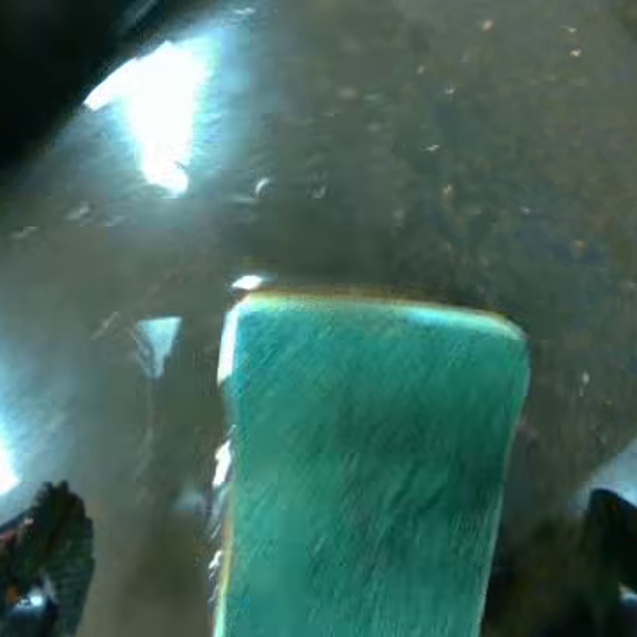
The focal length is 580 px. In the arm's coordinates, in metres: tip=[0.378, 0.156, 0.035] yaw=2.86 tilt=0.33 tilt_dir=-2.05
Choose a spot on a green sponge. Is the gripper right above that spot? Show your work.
Green sponge: at (370, 462)
Going straight down, the gripper lands at: (326, 494)
Error right in the picture ≈ 0.008 m
Error up in the picture ≈ 0.005 m
Picture right, in the arm's axes = (cos(yaw), sin(yaw)) = (cos(2.86), sin(2.86)) = (-0.961, 0.278)
Picture up, in the arm's axes = (-sin(yaw), cos(yaw)) = (-0.278, -0.961)
Move = error right × picture right + error up × picture up = 0.008 × (-0.961, 0.278) + 0.005 × (-0.278, -0.961) = (-0.009, -0.003) m
New position = tip + move = (0.378, 0.156) + (-0.009, -0.003) = (0.369, 0.153) m
Length of the move = √((-0.009)² + (-0.003)²) = 0.009 m
Lined up (within 0.02 m)? 0.009 < 0.02, so yes
